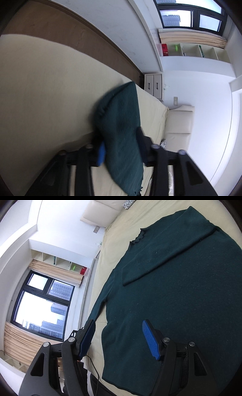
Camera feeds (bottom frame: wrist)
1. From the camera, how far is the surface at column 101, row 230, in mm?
1652 millimeters
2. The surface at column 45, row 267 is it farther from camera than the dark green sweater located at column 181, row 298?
Yes
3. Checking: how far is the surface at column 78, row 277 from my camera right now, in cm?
252.6 centimeters
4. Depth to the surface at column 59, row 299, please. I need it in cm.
229.3 centimeters
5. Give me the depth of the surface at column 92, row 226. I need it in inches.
61.3 inches
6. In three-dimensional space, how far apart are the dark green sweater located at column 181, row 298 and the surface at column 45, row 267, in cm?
306.7 centimeters
